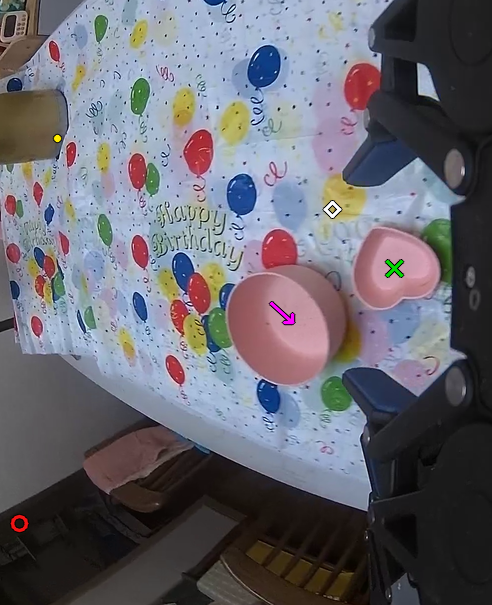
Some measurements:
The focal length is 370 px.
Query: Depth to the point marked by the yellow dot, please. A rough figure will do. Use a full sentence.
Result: The estimated depth of the point marked by the yellow dot from the camera is 22 inches.
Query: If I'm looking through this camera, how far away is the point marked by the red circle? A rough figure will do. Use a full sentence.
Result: The distance from the camera to the point marked by the red circle comes out to 74 inches.
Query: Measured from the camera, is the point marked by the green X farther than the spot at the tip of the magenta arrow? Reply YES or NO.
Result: NO
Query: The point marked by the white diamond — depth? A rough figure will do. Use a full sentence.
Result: The distance from the camera to the point marked by the white diamond comes out to 12 inches.
